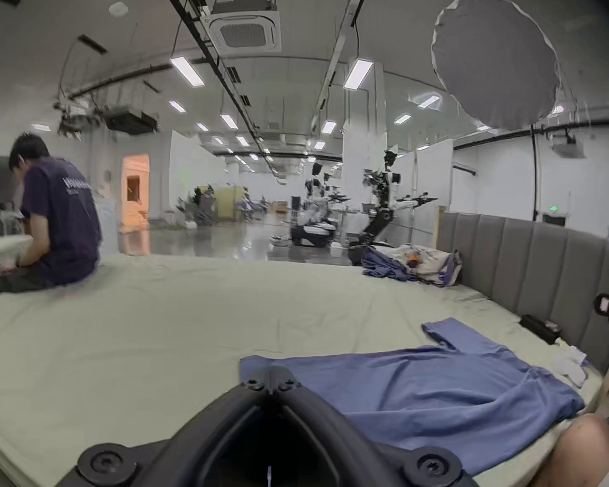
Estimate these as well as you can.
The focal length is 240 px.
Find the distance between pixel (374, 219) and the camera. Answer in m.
2.854
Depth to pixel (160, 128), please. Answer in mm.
6242
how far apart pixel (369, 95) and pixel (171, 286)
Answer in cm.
712.9
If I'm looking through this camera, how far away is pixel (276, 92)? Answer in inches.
266.4
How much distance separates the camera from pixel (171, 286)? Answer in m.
0.707
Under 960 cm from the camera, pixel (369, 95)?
Yep
